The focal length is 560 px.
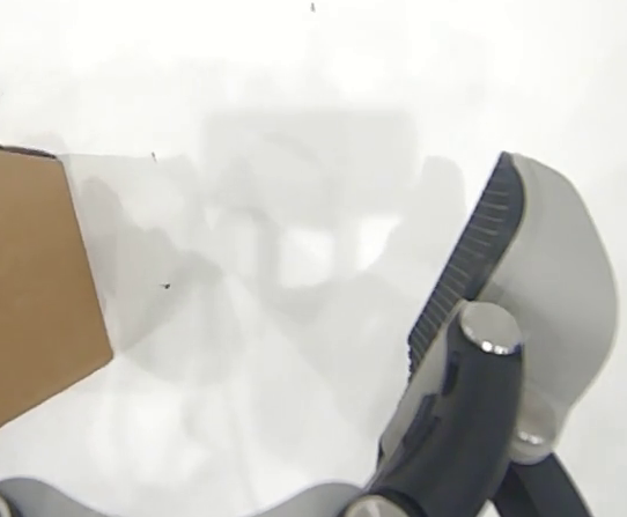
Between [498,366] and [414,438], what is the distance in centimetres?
1.5

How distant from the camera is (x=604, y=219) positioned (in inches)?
7.23

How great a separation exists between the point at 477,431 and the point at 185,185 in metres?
0.140

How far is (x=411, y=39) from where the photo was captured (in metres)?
0.186

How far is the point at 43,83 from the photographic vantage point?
20.1 centimetres

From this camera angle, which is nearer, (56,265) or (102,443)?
(56,265)

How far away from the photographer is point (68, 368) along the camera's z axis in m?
0.182

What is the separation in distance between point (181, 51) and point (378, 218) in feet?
0.297

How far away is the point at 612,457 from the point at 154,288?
142 millimetres

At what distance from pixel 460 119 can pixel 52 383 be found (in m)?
0.153

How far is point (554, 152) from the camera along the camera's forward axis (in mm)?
184

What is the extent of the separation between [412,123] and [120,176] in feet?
0.334

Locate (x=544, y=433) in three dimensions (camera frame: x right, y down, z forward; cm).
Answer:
(3.1, 2.3, 9.0)

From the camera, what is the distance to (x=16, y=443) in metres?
0.209

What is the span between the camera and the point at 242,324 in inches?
7.75

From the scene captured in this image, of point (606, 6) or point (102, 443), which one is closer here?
point (606, 6)

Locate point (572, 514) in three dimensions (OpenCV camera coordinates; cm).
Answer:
(3.5, 3.5, 9.3)

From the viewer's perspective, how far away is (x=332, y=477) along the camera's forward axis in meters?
0.196

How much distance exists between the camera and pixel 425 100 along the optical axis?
186mm

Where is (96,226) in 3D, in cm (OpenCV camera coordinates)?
(-7.7, -1.0, 20.1)
